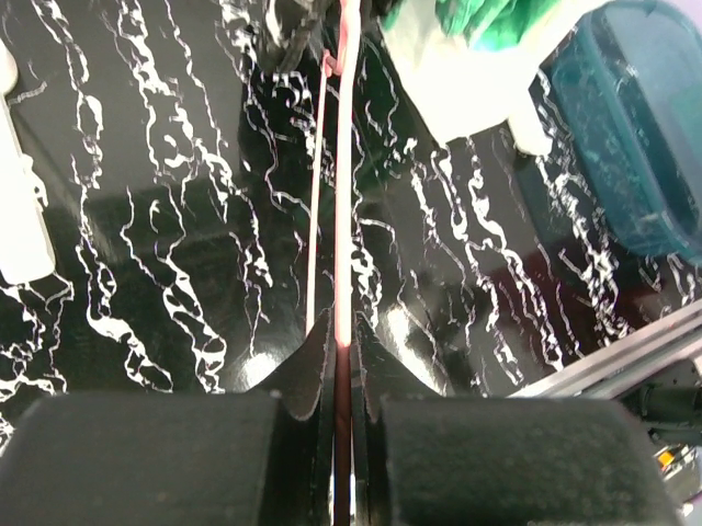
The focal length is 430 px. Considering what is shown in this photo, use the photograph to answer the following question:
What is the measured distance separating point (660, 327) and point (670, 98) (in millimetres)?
357

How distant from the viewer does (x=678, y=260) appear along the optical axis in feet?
1.932

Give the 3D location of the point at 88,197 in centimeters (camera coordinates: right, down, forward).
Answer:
(-21.4, -5.6, 34.3)

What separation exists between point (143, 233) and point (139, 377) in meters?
0.115

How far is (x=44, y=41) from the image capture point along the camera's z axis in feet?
1.191

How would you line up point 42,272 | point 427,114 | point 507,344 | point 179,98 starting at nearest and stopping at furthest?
1. point 42,272
2. point 179,98
3. point 507,344
4. point 427,114

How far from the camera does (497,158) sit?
20.32 inches

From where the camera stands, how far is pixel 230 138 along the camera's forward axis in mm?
401

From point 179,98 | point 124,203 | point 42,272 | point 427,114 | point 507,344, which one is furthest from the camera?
point 427,114

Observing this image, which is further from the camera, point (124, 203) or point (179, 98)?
point (179, 98)

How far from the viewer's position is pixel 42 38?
0.363 metres

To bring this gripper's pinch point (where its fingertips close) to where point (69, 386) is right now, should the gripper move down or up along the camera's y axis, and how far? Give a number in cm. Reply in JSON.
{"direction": "down", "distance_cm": 6.7}

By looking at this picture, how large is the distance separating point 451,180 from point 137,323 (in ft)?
1.139

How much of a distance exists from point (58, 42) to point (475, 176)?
42.8cm

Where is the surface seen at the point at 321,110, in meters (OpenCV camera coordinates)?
(-0.031, -0.160, 0.435)

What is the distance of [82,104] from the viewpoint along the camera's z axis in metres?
0.360

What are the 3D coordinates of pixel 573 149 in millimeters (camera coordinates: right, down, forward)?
(297, -158, 571)

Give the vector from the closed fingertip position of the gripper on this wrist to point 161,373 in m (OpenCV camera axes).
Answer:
(-0.146, 0.063, 0.179)

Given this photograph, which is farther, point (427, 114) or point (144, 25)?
point (427, 114)

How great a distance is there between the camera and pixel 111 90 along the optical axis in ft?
1.221

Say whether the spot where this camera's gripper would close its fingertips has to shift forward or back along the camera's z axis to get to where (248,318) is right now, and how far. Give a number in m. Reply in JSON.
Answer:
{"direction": "forward", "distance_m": 0.214}

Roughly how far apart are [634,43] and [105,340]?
2.713ft

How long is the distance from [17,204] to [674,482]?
71.1cm

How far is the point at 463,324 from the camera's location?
0.437 meters

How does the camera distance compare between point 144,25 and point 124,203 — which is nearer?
point 124,203

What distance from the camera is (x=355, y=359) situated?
0.321 ft

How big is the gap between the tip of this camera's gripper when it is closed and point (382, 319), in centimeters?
26.1
